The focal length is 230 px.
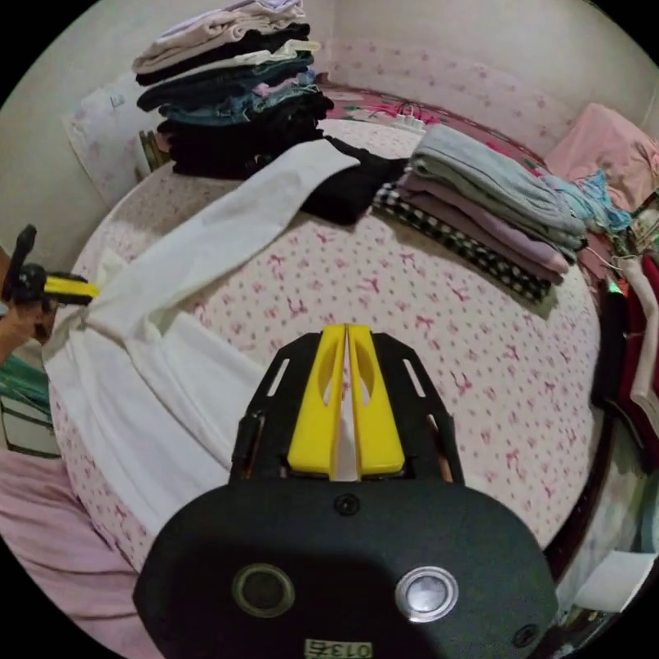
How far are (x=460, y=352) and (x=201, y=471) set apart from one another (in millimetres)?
405

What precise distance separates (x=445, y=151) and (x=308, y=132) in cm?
37.9

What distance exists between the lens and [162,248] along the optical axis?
41.5cm

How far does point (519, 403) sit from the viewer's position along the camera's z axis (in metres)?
0.277

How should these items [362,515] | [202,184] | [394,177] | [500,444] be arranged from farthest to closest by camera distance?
1. [202,184]
2. [394,177]
3. [500,444]
4. [362,515]

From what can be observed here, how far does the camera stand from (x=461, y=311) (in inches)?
13.77

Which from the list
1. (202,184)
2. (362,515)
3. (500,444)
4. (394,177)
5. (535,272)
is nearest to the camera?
(362,515)

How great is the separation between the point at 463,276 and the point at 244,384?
418mm

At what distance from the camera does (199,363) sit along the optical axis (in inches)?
11.81

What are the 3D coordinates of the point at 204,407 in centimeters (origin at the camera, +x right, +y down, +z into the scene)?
(-16.8, 10.4, 27.1)

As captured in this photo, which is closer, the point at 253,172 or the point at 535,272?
the point at 535,272

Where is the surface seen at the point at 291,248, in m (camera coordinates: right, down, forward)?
(-0.070, -0.148, 0.403)

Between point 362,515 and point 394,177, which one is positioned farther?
point 394,177

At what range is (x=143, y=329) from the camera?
332 mm

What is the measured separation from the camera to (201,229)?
1.425 ft

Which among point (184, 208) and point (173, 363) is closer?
point (173, 363)

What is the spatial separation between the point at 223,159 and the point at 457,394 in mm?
746

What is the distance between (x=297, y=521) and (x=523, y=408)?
1.316 feet

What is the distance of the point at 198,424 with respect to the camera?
0.261 meters

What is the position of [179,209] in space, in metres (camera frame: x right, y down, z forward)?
(-0.395, -0.310, 0.477)

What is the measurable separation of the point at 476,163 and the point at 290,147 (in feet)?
1.359

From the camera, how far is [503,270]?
1.216 ft

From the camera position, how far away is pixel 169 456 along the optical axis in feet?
0.774
